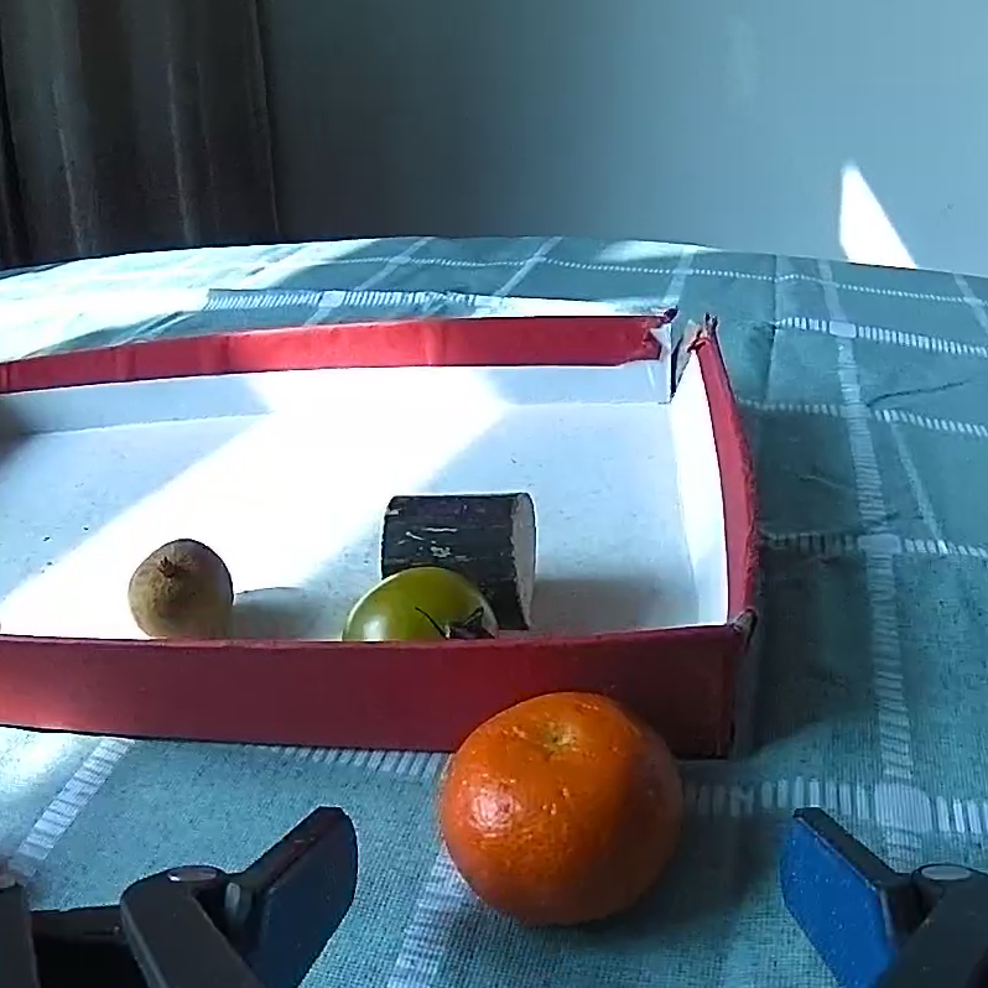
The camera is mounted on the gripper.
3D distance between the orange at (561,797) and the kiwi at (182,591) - 12.4 centimeters.
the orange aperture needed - 4.3 centimeters.
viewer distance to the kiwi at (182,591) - 22.3 centimeters.
